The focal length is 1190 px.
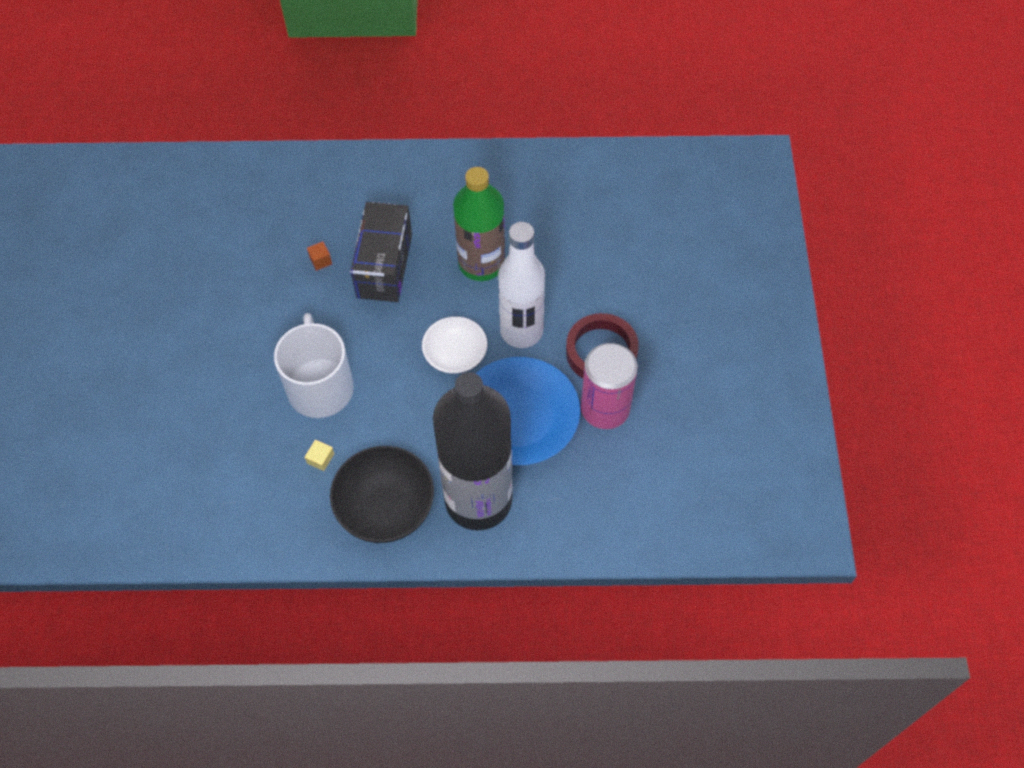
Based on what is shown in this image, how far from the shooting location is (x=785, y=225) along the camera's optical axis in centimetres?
174.6

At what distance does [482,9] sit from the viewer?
296.3 cm

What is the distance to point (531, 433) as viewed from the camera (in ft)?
5.193

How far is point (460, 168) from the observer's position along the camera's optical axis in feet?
5.910

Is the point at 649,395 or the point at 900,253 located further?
the point at 900,253

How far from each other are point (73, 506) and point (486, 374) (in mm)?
564

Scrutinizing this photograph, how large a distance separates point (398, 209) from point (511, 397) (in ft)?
1.037

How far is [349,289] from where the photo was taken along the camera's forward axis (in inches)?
66.88

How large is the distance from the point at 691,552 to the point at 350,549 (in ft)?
1.417

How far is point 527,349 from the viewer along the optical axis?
1.649 m

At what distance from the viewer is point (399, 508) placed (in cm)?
153.3

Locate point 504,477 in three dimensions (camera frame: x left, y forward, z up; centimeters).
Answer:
(0.9, 141.9, -11.1)

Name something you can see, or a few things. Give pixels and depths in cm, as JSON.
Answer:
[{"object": "bowl", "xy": [382, 494], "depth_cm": 154.3}, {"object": "plate", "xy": [534, 406], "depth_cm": 160.2}]

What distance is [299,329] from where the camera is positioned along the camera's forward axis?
1562mm

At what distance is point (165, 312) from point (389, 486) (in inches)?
16.81

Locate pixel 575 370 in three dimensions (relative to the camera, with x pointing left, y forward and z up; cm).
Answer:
(-8.7, 162.3, 1.8)

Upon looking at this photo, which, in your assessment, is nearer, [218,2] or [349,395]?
[349,395]

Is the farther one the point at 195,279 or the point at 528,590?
the point at 528,590
